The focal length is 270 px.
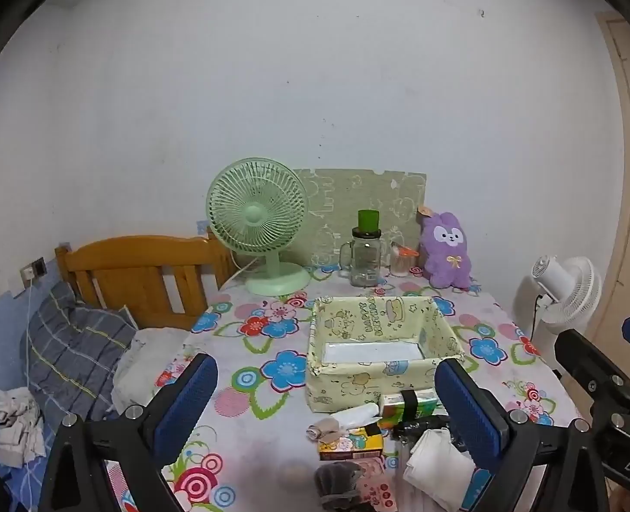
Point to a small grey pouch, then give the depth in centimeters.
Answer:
(337,482), 18.3 centimeters

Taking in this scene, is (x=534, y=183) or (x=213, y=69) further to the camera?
(x=534, y=183)

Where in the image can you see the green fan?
(260, 229)

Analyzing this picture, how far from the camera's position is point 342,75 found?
2.004ft

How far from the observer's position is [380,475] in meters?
0.213

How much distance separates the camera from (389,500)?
18.1cm

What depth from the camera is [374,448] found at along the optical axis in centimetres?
23.2

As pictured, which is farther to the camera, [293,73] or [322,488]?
[293,73]

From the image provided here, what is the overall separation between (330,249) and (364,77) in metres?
0.520

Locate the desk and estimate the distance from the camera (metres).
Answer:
(252, 410), 0.321 metres

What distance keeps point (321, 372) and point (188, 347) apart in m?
0.309

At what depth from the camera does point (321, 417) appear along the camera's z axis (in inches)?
12.20

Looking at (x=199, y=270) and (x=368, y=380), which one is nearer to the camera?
(x=368, y=380)

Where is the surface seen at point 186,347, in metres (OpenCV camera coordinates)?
(-0.249, 0.169, 0.449)

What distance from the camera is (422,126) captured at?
2.118 ft

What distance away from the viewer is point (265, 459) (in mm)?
247

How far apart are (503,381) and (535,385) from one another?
0.228ft

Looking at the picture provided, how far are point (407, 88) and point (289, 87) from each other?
32.4 cm

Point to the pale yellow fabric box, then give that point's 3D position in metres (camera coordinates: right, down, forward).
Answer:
(377,351), at (0.105, 0.159, 0.417)

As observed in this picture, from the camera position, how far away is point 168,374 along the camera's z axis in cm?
37.6

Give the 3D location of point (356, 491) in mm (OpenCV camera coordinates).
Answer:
(38, 228, 181)
